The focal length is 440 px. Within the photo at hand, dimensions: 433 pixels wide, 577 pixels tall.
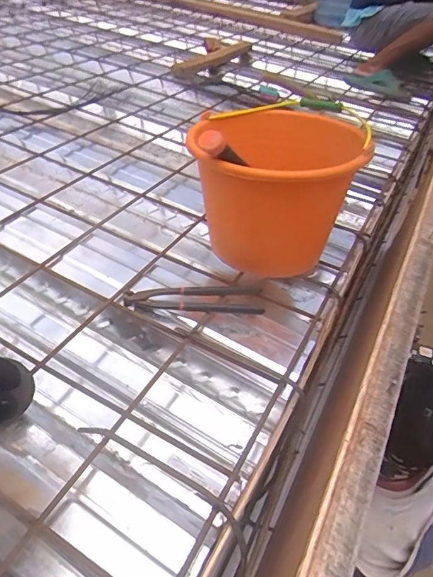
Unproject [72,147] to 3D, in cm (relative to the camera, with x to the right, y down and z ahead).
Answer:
(-37.5, -36.7, 109.8)

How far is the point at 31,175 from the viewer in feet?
3.600

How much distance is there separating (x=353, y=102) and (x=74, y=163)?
1.071m

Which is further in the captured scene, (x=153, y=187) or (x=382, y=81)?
(x=382, y=81)

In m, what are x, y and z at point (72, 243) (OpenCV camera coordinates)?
(-0.269, -0.085, 0.797)

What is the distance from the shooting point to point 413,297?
68.6cm

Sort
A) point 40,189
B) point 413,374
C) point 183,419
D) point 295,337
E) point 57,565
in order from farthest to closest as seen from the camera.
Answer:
1. point 40,189
2. point 413,374
3. point 295,337
4. point 183,419
5. point 57,565

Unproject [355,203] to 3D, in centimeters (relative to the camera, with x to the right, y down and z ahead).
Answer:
(35.8, -22.0, 113.6)

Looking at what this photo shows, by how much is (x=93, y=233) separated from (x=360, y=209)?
0.685m

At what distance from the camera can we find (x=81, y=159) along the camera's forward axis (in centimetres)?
104.7

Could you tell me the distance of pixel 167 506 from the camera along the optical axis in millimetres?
553

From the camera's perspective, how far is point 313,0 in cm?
216.4

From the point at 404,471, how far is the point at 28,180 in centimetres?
113.2

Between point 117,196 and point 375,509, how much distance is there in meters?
0.909

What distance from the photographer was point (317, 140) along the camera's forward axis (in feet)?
2.529

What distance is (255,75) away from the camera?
5.235ft

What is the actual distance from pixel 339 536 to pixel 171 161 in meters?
1.035

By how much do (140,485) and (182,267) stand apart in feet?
1.187

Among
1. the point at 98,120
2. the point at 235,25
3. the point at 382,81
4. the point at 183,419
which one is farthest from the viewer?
the point at 235,25

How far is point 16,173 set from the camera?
110.0 cm

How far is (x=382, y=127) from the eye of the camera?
1.443 m

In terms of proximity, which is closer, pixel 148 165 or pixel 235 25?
pixel 148 165

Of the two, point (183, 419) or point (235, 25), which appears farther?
point (235, 25)
